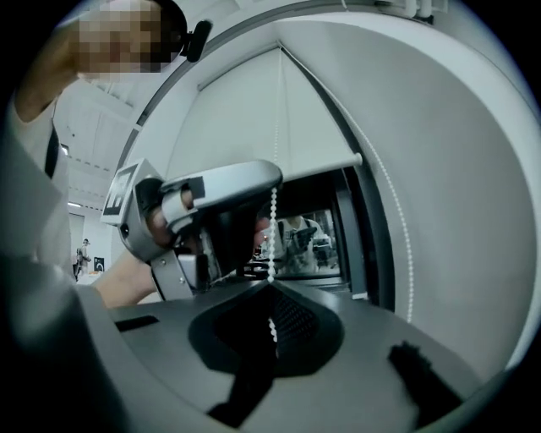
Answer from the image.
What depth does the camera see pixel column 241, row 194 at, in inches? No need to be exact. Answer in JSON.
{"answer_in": 4}
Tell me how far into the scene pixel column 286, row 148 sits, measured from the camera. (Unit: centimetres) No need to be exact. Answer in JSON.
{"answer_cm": 28}
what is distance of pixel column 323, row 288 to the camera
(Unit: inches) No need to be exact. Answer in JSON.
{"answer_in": 11}
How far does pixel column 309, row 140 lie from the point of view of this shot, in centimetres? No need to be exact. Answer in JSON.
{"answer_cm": 26}
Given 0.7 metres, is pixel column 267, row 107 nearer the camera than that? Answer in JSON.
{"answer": true}
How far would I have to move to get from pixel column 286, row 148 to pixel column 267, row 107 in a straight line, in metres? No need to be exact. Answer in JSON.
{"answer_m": 0.21}
